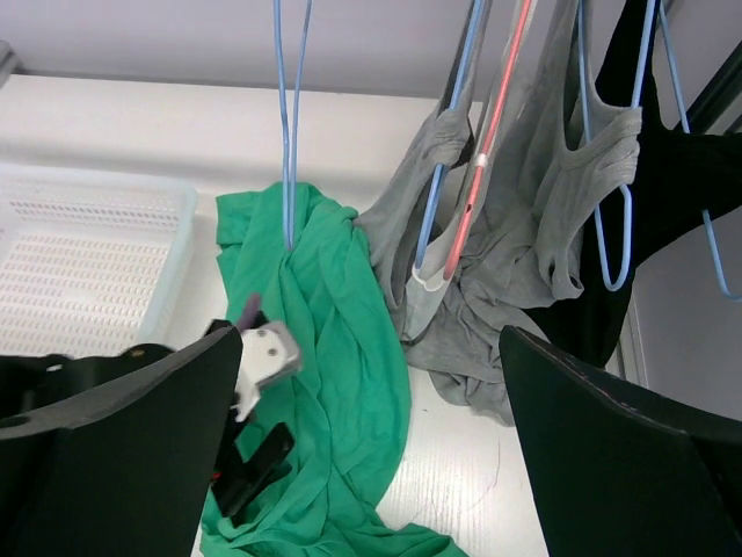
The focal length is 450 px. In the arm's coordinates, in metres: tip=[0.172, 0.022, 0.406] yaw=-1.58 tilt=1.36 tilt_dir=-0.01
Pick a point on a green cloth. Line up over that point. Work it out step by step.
Green cloth: at (343, 409)
Spot straight below the gripper: (378, 464)
Offset right in the picture ≈ -0.039 m
Offset up in the picture ≈ 0.058 m
Picture right, in the arm's axes = (cos(yaw), sin(yaw)) = (cos(-1.58), sin(-1.58)) = (-0.009, -1.000)
Picture up, in the arm's axes = (-sin(yaw), cos(yaw)) = (1.000, -0.009)
Move = offset right × picture right + offset up × picture up = -0.039 × (-0.009, -1.000) + 0.058 × (1.000, -0.009) = (0.058, 0.038) m
Goal = tip + move = (0.172, 0.022) + (0.058, 0.038) = (0.230, 0.060) m
Distance to move = √(0.058² + 0.038²) = 0.069 m
Lined up before moving (within 0.02 m)? 0.069 ≥ 0.02, so no
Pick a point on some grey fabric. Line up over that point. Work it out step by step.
Grey fabric: at (442, 128)
Spot straight below the gripper: (378, 464)
Offset right in the picture ≈ 0.042 m
Offset up in the picture ≈ 0.149 m
Picture right, in the arm's axes = (cos(yaw), sin(yaw)) = (cos(-1.58), sin(-1.58)) = (-0.009, -1.000)
Picture up, in the arm's axes = (-sin(yaw), cos(yaw)) = (1.000, -0.009)
Move = offset right × picture right + offset up × picture up = 0.042 × (-0.009, -1.000) + 0.149 × (1.000, -0.009) = (0.149, -0.043) m
Goal = tip + move = (0.172, 0.022) + (0.149, -0.043) = (0.321, -0.021) m
Distance to move = √(0.149² + (-0.043)²) = 0.155 m
Lined up before moving (within 0.02 m)? 0.155 ≥ 0.02, so no
